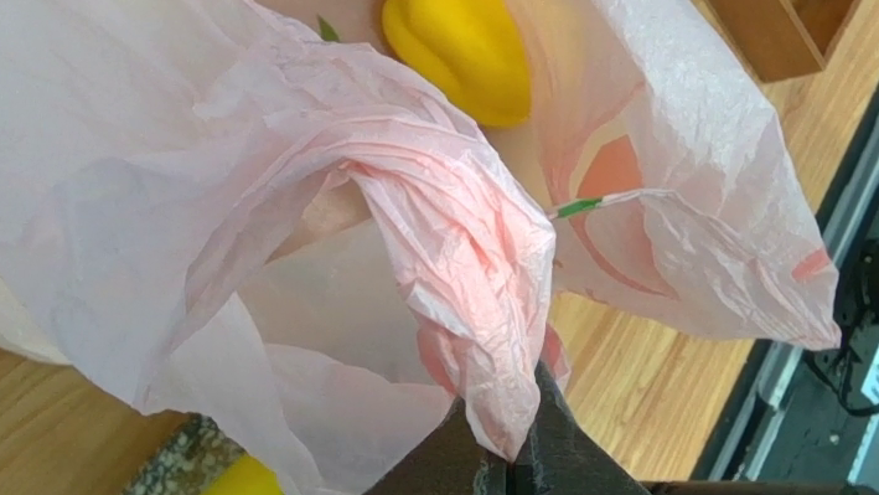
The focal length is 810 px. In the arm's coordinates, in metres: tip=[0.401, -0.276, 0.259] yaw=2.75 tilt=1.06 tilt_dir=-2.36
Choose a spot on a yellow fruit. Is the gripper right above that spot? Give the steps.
Yellow fruit: at (458, 26)
Spot straight below the gripper: (196, 345)
Offset right in the image ≈ 0.101 m
Offset up in the image ≈ 0.149 m
Image right, in the arm's axes = (cos(yaw), sin(yaw)) = (cos(2.75), sin(2.75)) = (-0.924, 0.382)
Image up, in the arm's axes = (-sin(yaw), cos(yaw)) = (-0.382, -0.924)
Move = offset right × image right + offset up × image up = 0.101 × (-0.924, 0.382) + 0.149 × (-0.382, -0.924) = (-0.150, -0.099) m
New position = tip + move = (0.401, -0.276) + (-0.150, -0.099) = (0.251, -0.375) m
Length of the move = √((-0.150)² + (-0.099)²) = 0.180 m
Lined up (within 0.02 m)? 0.180 ≥ 0.02, so no
